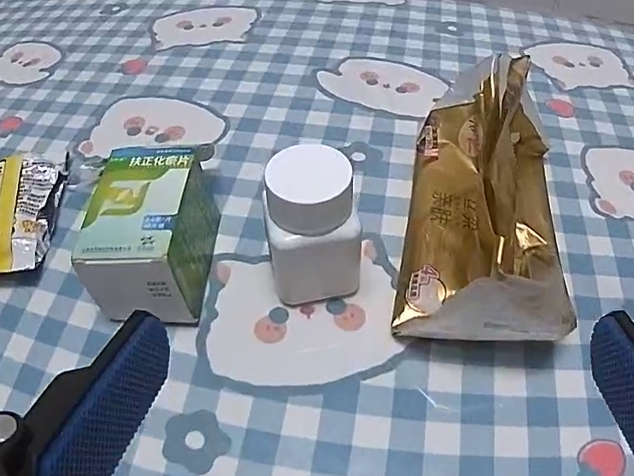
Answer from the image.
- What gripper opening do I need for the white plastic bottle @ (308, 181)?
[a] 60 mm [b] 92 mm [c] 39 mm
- c
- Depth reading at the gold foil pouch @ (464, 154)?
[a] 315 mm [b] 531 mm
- a
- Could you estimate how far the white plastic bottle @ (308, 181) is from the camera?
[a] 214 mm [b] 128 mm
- a
